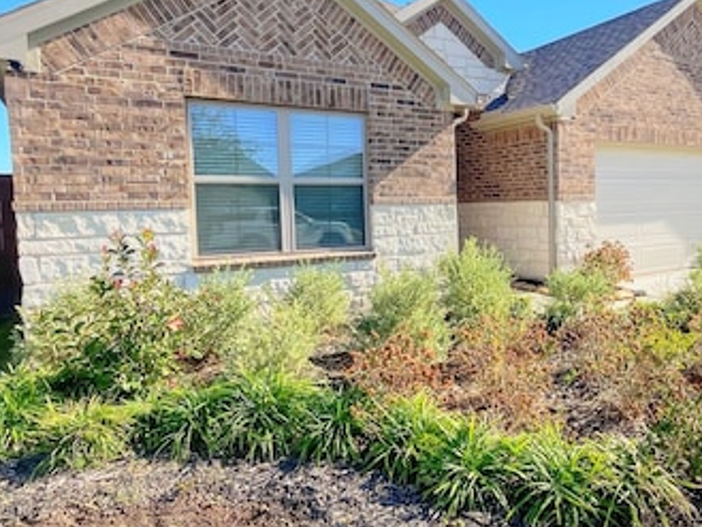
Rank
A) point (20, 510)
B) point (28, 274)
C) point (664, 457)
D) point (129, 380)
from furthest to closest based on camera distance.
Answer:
point (28, 274) > point (129, 380) > point (20, 510) > point (664, 457)

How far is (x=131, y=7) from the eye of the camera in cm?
727

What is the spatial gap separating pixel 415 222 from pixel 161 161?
11.6 ft

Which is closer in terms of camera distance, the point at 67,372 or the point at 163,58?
the point at 67,372

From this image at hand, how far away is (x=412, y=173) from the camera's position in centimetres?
862

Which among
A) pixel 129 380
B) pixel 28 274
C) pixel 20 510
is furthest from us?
pixel 28 274

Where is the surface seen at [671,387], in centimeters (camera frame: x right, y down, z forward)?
(237, 92, 372)

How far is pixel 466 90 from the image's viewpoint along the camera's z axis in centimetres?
859

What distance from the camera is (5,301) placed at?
1088 cm

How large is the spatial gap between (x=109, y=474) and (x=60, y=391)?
1355 mm

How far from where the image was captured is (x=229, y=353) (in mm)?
5829

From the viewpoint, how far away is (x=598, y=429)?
409 centimetres

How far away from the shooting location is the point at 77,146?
7.17 metres

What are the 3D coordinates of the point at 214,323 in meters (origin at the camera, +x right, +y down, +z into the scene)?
(-1.26, 0.57, 6.16)

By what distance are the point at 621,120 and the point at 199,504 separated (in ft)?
32.2

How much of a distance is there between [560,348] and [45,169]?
609cm

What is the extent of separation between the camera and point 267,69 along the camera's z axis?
7.74 metres

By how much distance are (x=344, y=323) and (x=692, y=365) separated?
14.2 feet

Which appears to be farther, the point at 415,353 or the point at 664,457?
the point at 415,353

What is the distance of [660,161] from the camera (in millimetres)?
10836

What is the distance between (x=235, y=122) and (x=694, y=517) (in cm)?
686

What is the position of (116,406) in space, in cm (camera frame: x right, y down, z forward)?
(-182, 116, 529)
